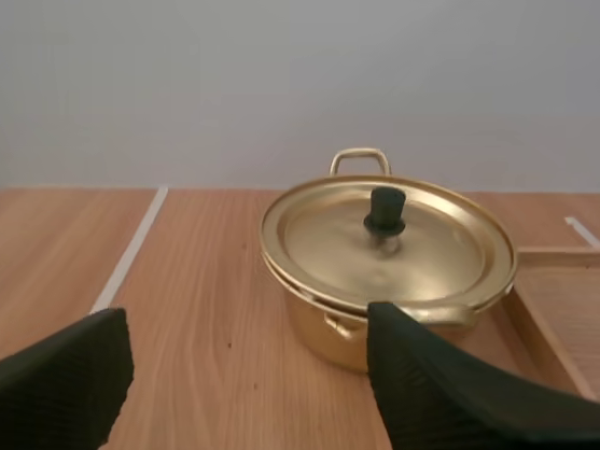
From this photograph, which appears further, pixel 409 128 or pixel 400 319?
pixel 409 128

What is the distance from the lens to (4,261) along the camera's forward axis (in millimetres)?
366

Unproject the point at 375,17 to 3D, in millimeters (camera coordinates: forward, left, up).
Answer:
(395, -71, 195)

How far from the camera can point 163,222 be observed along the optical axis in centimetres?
42.8

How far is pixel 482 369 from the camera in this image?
0.253 feet

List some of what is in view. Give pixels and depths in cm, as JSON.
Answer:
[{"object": "pot", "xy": [387, 268], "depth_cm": 25.3}]

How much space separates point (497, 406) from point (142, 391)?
9.64 inches

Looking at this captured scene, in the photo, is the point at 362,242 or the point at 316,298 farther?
the point at 362,242

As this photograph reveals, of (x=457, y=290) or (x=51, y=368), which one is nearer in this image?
(x=51, y=368)

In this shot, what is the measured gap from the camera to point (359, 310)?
0.22m

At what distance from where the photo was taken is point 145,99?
0.43 meters

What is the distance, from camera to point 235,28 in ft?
1.31

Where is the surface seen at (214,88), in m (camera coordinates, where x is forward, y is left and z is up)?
(0.430, 0.087, 0.139)

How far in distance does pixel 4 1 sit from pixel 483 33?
0.45m

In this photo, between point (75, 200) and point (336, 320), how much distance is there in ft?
1.19

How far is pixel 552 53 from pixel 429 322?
361mm

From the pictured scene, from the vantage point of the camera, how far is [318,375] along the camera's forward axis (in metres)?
0.27

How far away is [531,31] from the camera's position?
404 mm
